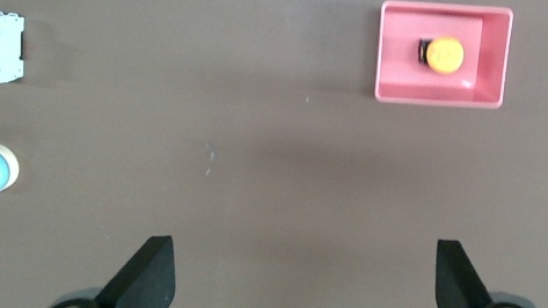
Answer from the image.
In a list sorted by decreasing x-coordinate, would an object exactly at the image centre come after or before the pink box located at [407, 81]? after
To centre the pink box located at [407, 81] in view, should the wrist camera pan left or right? right
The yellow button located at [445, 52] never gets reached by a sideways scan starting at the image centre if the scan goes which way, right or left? left
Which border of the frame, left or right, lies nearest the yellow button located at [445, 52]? right
